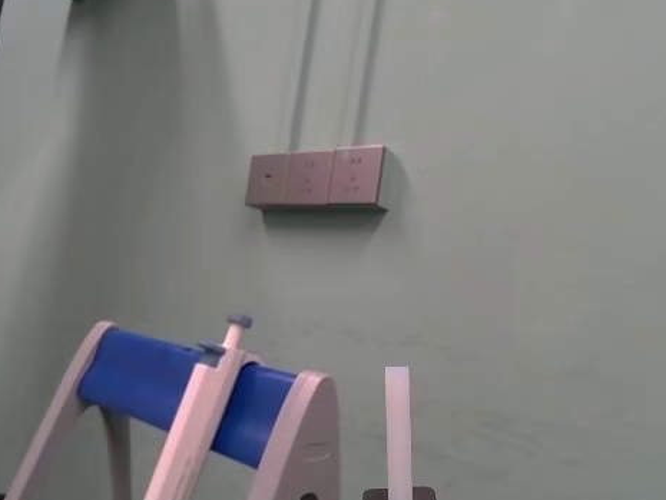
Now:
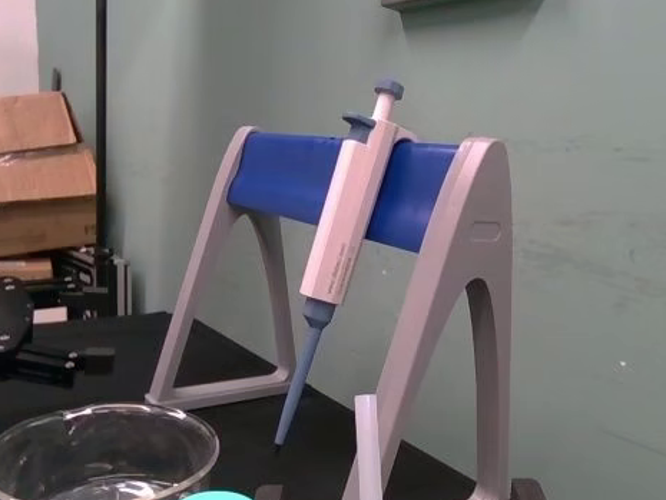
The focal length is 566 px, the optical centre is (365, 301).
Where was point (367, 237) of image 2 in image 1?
[212, 448]
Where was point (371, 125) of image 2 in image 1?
[222, 352]
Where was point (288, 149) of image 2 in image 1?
[145, 352]
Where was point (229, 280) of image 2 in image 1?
[66, 445]
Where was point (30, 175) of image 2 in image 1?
out of view
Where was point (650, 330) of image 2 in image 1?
out of view
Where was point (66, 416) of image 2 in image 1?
out of view
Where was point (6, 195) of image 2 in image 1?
out of view
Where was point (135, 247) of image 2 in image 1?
out of view
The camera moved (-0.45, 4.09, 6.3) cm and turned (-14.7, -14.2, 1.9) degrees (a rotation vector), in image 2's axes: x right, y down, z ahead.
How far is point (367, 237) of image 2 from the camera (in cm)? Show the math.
In image 1: (212, 448)
Lens distortion: small
Corrected for the turn = (212, 448) rotated by (14.7, 14.2, -1.9) degrees = (361, 299)
Shift in y = 299 − 237 = 62 px
Pixels from centre = 299 − 301 = -2 px
Depth = (focal length × move down − pixels from centre × move ahead) / shift = (566 × 4.09 − (-2) × 6.3) / 62 = (2314.94 − (-12.6)) / 62 = 2327.54 / 62 = 37.5 cm
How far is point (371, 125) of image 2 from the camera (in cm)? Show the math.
In image 1: (222, 352)
Lens distortion: small
Corrected for the turn = (222, 352) rotated by (14.7, 14.2, -1.9) degrees = (365, 208)
Shift in y = 208 − 125 = 83 px
Pixels from centre = 208 − 301 = -93 px
Depth = (focal length × move down − pixels from centre × move ahead) / shift = (566 × 4.09 − (-93) × 6.3) / 83 = (2314.94 − (-585.9)) / 83 = 2900.84 / 83 = 34.9 cm
